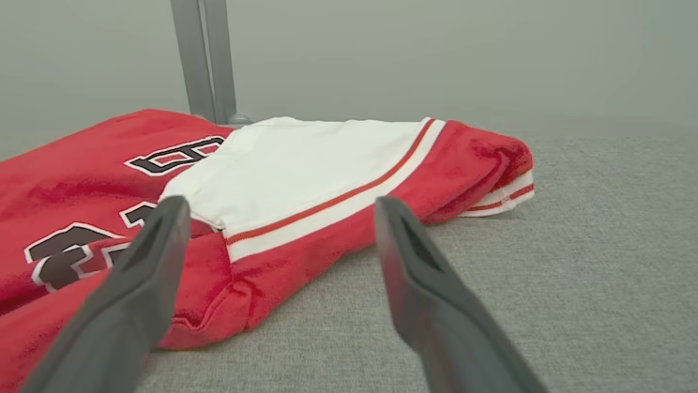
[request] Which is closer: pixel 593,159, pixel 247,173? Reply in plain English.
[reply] In the depth comparison of pixel 593,159 and pixel 247,173, the closer one is pixel 247,173.
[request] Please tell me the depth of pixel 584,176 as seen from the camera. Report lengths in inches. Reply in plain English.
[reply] From where the picture was taken, pixel 584,176 is about 14.0 inches away.
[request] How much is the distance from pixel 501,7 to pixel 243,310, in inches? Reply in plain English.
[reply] The segment joining pixel 501,7 and pixel 243,310 has a length of 23.0 inches.
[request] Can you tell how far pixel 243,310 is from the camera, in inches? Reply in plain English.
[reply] The camera is separated from pixel 243,310 by 8.3 inches.
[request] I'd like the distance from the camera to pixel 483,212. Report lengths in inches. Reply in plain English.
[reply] Relative to the camera, pixel 483,212 sits at a depth of 11.9 inches.
